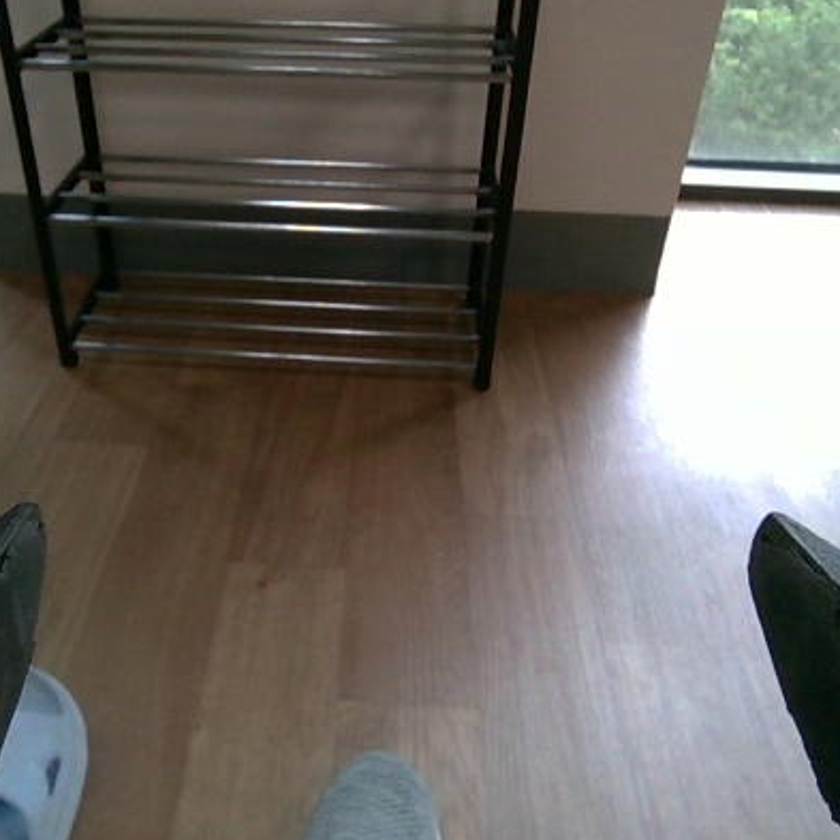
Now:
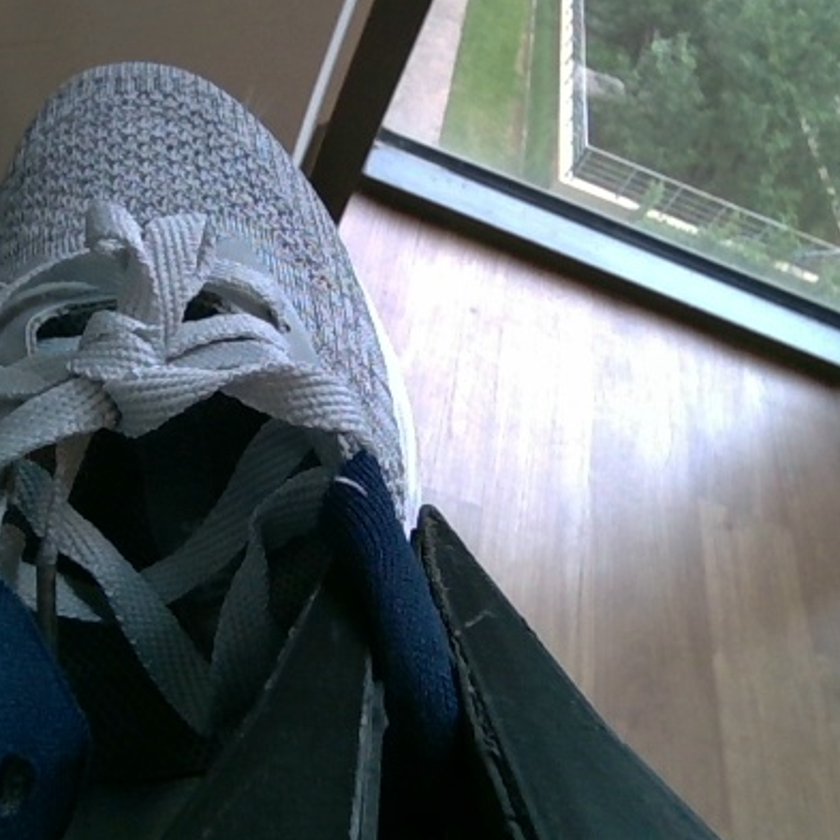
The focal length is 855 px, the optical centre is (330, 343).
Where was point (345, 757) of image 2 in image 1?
on the gripper
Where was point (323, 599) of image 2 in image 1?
on the gripper
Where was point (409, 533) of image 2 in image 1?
on the gripper
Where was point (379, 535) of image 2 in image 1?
on the gripper
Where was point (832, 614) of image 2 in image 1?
out of view
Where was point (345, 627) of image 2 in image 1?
on the gripper
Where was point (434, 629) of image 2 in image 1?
on the gripper
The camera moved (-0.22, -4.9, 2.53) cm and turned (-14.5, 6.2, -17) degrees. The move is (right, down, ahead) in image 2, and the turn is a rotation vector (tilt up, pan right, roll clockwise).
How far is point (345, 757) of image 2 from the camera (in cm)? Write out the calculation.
Match in image 1: it moves with the camera, so can't triangulate
Depth by eye ~ 6.1 cm
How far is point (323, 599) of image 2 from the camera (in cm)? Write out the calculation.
Match in image 1: it moves with the camera, so can't triangulate
Depth by eye ~ 7.8 cm
